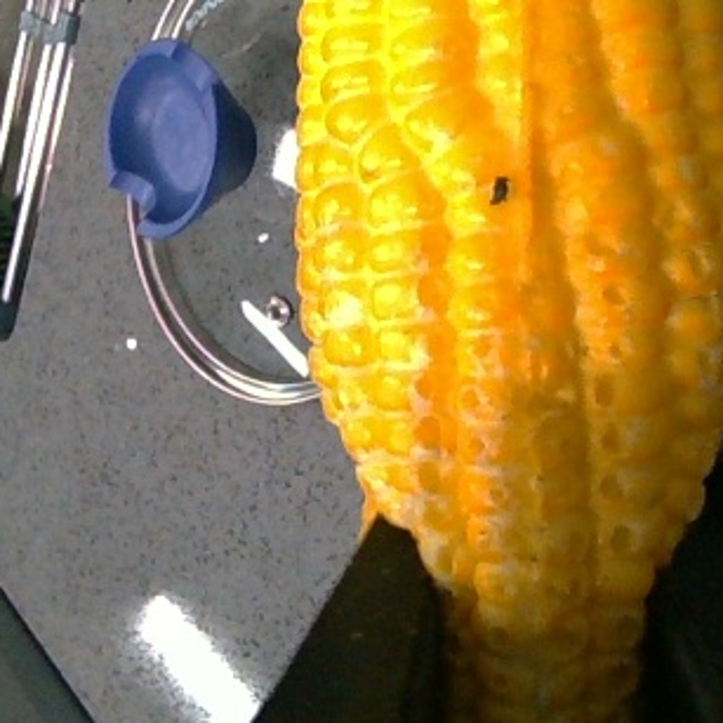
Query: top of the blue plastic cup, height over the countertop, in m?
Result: 0.050 metres
